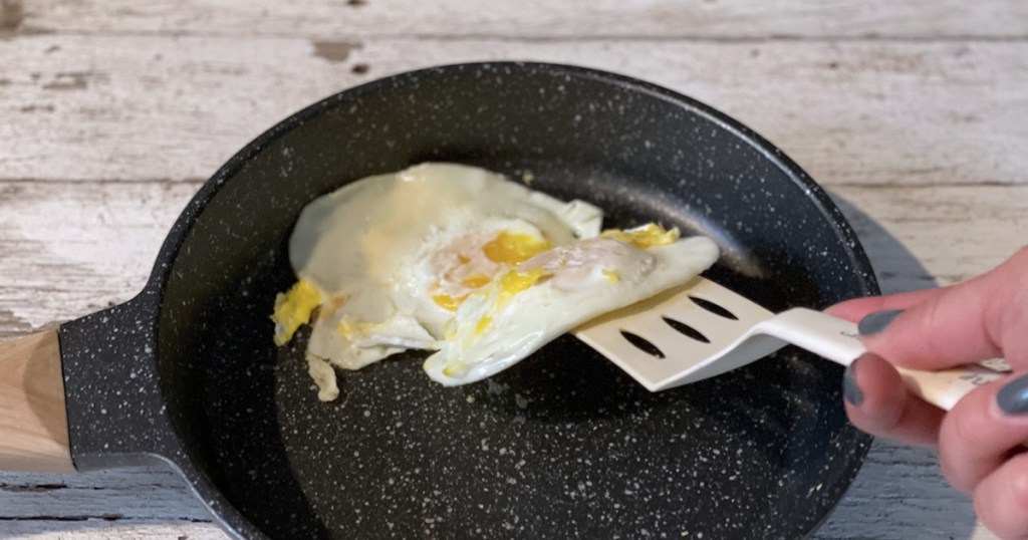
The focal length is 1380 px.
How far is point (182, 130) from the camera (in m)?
0.550
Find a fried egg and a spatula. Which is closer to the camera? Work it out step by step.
Fried egg: at (461, 272), depth ~ 47.5 cm
Spatula: at (743, 338), depth ~ 40.3 cm
Depths: 40.3 < 47.5
Answer: spatula
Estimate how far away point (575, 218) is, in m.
0.502
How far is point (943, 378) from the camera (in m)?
0.372
